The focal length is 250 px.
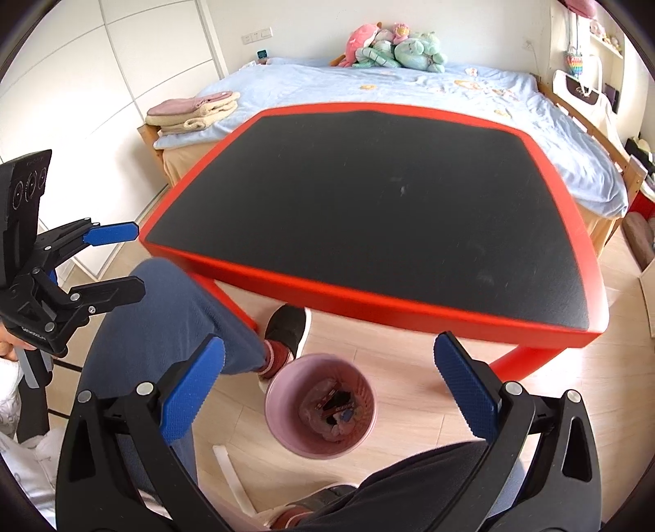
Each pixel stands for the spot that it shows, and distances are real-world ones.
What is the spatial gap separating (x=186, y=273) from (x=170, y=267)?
52mm

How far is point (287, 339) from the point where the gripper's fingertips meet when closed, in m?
0.548

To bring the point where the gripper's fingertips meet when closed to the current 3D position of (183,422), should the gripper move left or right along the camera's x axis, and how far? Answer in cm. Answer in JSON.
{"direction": "left", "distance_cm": 5.2}

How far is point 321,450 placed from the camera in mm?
390

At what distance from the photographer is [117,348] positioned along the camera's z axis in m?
0.183

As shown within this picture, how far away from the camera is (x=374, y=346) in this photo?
657mm

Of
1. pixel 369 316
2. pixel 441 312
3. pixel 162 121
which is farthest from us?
pixel 162 121

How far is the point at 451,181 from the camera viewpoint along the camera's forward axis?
1.010ft

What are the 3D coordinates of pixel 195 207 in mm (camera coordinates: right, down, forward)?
(-216, -95, 362)

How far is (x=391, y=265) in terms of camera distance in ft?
0.797

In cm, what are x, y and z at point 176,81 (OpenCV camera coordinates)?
(-104.8, -128.2, 115.2)

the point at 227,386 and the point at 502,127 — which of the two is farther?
the point at 227,386

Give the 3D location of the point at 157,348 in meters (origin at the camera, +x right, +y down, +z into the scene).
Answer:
(-0.189, 0.091, 0.223)

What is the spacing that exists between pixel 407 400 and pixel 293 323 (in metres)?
0.370

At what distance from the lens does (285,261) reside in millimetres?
266

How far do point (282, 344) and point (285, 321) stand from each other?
84 millimetres

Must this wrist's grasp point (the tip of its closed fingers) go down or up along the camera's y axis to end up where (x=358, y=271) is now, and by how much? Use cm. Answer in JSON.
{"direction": "up", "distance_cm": 3.1}

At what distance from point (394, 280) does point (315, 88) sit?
1.012m

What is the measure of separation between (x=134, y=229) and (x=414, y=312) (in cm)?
27.3

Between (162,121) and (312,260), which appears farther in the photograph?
(162,121)

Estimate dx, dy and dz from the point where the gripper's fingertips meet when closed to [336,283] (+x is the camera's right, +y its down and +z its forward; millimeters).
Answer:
(7, -20, 112)

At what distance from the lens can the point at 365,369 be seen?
2.036 feet

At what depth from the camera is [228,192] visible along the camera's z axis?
367 millimetres

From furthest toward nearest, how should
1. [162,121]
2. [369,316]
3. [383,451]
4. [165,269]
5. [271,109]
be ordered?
[162,121]
[271,109]
[383,451]
[165,269]
[369,316]

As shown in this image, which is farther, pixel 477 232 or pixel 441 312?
pixel 477 232

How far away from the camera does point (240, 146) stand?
1.539 ft

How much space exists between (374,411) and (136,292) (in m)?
0.398
